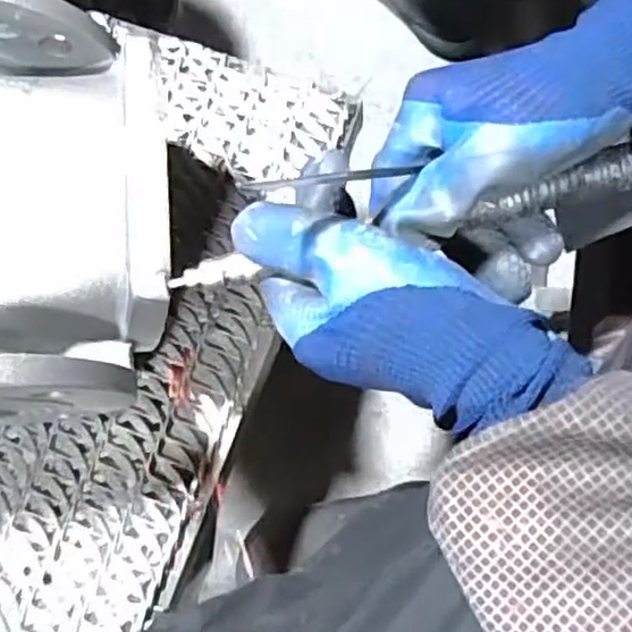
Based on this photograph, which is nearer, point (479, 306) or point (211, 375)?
point (479, 306)

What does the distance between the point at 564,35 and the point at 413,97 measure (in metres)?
0.07

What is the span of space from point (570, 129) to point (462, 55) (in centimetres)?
47.0

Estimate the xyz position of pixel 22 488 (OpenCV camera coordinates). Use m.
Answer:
(-0.174, 0.100, 0.459)

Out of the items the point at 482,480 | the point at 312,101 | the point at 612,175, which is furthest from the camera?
the point at 312,101

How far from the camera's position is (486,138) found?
0.935 feet

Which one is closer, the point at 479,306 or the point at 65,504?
the point at 479,306

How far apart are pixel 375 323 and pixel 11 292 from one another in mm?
171

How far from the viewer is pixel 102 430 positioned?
46.6 cm

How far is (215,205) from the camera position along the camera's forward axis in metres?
0.49

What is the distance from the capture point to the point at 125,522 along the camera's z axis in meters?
0.46

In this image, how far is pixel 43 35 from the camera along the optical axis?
366mm

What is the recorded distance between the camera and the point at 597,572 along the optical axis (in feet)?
0.83

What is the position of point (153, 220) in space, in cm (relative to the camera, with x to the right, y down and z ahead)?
(-7.6, -4.5, 34.6)

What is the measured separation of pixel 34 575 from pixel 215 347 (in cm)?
16.3

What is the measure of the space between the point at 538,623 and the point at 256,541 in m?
0.37

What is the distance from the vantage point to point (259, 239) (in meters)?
0.31

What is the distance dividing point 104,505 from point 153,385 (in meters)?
0.07

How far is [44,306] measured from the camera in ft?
1.15

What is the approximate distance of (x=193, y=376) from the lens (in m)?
0.47

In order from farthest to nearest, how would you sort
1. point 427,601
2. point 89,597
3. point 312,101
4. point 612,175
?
1. point 312,101
2. point 89,597
3. point 612,175
4. point 427,601

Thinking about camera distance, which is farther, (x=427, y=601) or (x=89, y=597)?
(x=89, y=597)

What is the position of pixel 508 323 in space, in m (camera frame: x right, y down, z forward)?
(0.071, 0.002, 0.279)
